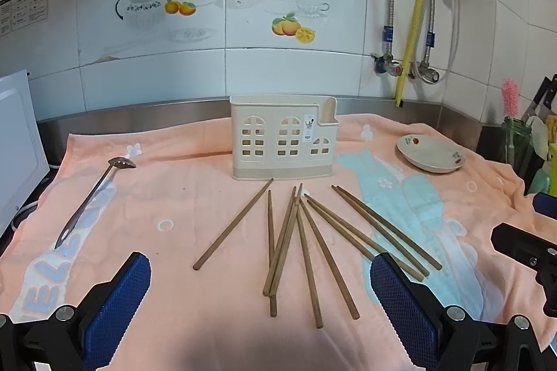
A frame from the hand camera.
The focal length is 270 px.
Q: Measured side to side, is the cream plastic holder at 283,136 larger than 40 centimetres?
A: nope
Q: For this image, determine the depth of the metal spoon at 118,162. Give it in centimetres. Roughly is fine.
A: The camera is 48 centimetres from the metal spoon at 118,162.
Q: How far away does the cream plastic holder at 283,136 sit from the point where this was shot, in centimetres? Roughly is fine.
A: About 46 centimetres from the camera.
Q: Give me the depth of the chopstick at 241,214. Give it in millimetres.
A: Depth: 406 millimetres.
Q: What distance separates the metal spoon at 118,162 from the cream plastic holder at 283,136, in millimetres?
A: My estimate is 318 millimetres.
